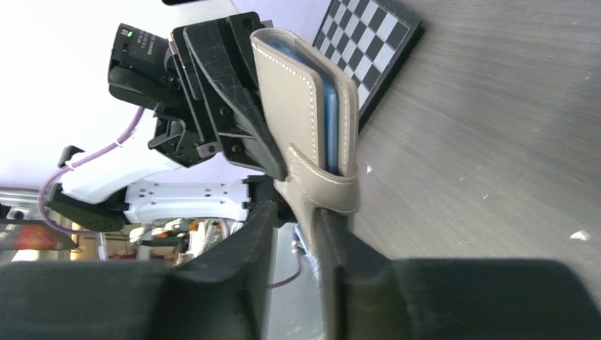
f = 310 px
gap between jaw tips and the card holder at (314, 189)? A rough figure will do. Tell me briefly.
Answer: From the fingertips, the distance to the card holder at (314, 189) comes to 2 centimetres.
